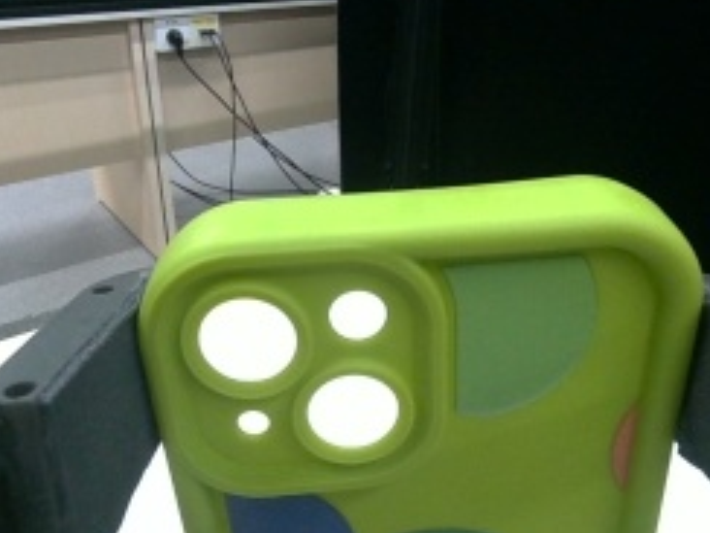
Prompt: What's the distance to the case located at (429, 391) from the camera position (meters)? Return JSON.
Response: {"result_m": 0.087}

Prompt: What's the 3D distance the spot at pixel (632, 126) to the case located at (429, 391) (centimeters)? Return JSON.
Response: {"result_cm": 117.0}

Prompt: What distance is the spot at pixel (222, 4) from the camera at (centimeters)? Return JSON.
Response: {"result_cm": 114.8}

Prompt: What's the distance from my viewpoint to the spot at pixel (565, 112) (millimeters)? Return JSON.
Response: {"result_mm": 1222}

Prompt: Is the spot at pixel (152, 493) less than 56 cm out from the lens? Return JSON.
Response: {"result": true}

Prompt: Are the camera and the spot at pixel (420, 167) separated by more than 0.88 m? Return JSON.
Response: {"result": true}

